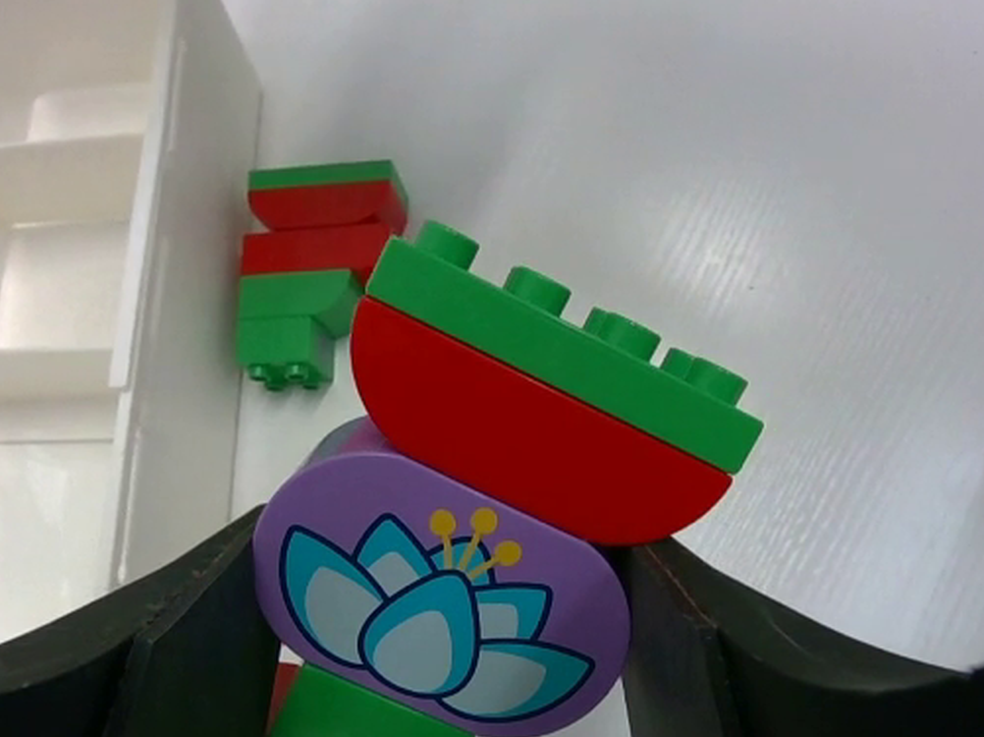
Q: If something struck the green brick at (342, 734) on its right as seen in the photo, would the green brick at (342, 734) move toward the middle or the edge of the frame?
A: the edge
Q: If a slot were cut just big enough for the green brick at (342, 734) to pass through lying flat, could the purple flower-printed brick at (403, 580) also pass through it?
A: no
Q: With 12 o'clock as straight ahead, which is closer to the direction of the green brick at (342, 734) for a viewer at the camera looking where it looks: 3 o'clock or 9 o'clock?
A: 9 o'clock
